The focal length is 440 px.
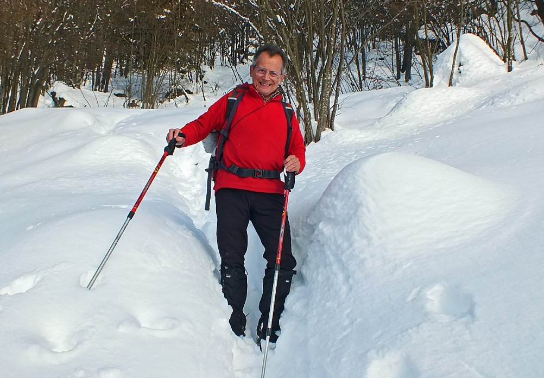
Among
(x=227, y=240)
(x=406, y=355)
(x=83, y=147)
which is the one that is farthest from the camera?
(x=83, y=147)

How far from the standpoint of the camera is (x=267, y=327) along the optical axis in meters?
2.65

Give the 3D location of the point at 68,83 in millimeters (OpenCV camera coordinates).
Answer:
(-8639, -4480, 18481)

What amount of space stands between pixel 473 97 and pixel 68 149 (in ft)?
18.4

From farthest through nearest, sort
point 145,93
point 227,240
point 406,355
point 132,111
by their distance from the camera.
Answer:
point 145,93 > point 132,111 > point 227,240 > point 406,355

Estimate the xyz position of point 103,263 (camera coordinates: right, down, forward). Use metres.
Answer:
(-0.97, 0.43, 2.51)

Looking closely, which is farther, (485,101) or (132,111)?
(132,111)

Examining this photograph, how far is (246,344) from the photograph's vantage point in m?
2.65

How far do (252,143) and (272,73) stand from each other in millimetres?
500

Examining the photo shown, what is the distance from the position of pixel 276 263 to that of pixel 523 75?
5809mm

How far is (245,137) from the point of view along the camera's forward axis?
2.99m

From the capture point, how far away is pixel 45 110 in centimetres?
752

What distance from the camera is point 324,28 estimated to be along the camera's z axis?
20.6 ft

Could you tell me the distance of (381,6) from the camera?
10.5m

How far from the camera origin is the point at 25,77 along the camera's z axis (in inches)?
434

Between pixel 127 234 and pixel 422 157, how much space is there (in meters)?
2.09

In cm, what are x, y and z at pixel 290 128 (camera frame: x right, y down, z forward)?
(13, -43, 310)

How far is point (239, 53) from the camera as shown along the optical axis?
91.1ft

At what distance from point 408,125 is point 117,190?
12.9ft

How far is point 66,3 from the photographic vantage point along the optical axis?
1143cm

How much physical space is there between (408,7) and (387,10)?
6.80 ft

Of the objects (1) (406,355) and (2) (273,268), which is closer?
(1) (406,355)

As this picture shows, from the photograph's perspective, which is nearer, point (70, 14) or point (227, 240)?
point (227, 240)
